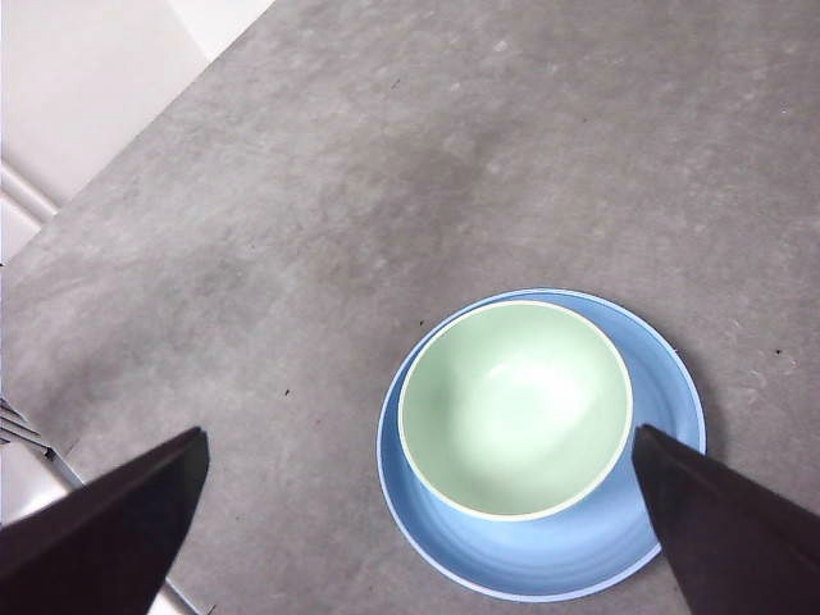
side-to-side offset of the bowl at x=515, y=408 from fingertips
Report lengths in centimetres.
right 6.4 cm

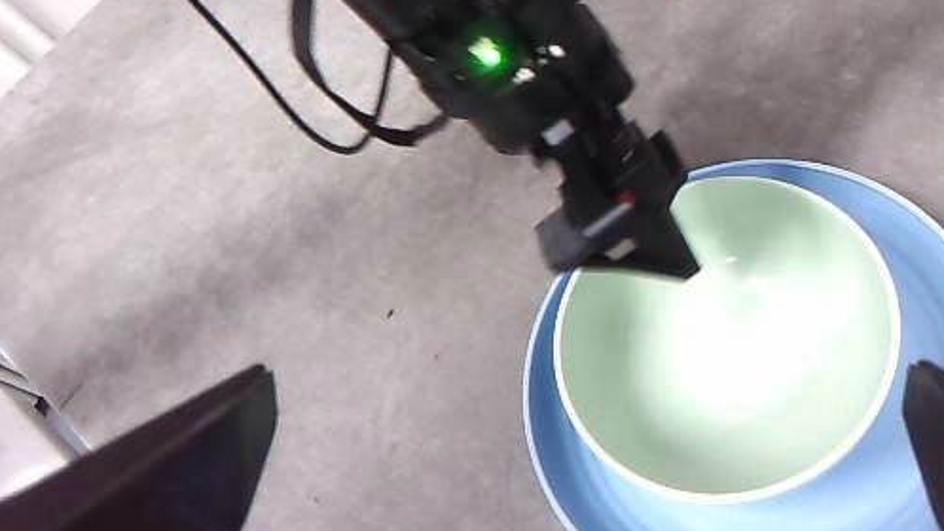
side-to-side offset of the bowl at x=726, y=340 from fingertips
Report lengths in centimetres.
right 6.2 cm

